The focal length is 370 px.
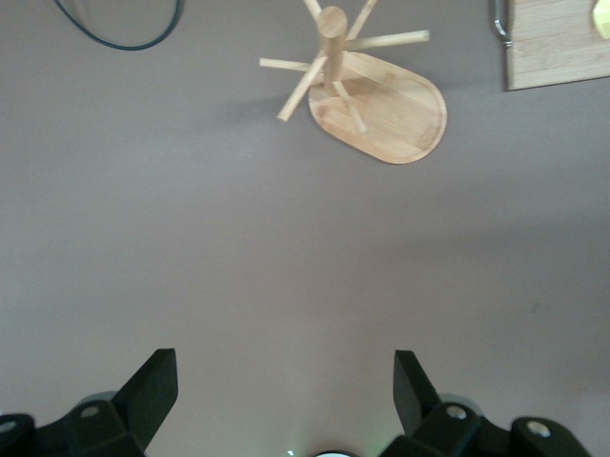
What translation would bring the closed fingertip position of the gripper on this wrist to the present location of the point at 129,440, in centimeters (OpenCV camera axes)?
(-3.2, -1.3, -7.7)

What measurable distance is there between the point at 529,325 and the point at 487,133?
33.5 cm

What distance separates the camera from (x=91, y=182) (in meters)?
0.64

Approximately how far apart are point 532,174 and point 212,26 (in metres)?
0.56

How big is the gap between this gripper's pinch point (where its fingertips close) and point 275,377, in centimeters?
56.3

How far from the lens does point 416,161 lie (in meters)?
0.59

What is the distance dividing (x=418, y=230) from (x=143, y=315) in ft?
1.70

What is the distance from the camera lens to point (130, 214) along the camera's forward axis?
2.110ft

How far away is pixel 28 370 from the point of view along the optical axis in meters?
0.72

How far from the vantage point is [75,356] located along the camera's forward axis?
0.70 meters

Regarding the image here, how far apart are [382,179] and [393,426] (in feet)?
1.51

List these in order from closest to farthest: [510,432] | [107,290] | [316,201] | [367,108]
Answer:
[510,432], [367,108], [316,201], [107,290]

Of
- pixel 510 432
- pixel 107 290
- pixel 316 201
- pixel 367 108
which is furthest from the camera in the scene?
pixel 107 290

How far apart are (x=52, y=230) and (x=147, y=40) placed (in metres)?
0.37

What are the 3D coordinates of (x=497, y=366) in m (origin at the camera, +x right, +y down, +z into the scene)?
(0.335, 0.237, 0.650)

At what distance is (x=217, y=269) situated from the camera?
652 millimetres

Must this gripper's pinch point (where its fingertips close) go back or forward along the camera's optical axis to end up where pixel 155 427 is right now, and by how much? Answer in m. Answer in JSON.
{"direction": "back", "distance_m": 0.034}

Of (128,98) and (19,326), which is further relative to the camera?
(19,326)

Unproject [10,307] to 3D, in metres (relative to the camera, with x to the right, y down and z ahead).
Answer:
(-0.564, 0.141, 0.693)

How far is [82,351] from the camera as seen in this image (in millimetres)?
702

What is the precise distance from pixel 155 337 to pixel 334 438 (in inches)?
15.30

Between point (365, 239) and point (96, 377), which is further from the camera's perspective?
point (96, 377)

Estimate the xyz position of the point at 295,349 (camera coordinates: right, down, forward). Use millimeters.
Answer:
(-22, 214, 672)

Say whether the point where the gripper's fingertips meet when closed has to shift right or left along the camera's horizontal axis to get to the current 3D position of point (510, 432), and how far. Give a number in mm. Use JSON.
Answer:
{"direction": "right", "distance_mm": 66}

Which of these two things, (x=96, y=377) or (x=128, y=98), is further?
(x=96, y=377)

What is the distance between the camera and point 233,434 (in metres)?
0.72

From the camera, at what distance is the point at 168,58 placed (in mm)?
589
